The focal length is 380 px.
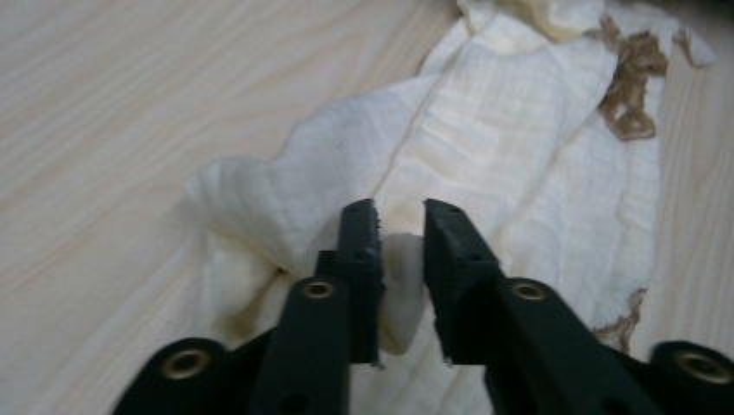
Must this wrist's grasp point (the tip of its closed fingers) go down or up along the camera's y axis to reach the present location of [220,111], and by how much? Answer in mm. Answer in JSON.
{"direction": "up", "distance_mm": 48}

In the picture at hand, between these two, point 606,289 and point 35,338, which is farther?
point 606,289

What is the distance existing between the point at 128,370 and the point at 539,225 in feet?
0.49

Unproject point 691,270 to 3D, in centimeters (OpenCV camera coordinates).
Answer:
(12.9, 2.5, 14.8)

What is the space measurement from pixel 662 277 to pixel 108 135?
224 mm

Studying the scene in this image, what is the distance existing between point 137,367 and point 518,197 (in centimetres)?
13.3

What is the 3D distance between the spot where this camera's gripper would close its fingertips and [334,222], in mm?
22

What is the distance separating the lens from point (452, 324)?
7.7cm

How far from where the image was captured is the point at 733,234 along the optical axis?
0.517ft

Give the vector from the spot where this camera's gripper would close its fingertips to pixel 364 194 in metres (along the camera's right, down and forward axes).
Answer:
(-0.010, -0.011, 0.001)

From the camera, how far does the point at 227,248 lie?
0.356 feet

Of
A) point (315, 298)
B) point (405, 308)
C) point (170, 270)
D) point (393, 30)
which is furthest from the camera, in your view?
point (393, 30)

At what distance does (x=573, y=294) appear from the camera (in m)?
0.14

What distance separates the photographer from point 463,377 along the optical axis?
0.12m

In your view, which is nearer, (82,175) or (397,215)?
(397,215)

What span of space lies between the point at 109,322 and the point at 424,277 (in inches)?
3.93

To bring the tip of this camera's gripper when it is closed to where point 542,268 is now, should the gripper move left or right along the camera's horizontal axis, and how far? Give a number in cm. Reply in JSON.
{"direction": "right", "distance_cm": 5.1}

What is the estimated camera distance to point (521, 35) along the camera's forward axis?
6.98 inches

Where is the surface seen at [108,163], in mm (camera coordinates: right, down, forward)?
(-98, -17, 142)

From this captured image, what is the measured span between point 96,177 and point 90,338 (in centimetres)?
5.9

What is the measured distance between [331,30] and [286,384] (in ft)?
0.58

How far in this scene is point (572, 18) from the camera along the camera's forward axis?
0.19 m

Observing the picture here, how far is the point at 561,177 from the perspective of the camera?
0.529 feet

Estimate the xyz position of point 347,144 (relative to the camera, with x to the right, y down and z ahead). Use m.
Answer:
(-0.006, -0.020, 0.119)

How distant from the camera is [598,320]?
0.13 m

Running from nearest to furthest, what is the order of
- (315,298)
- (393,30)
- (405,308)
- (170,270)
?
(315,298), (405,308), (170,270), (393,30)
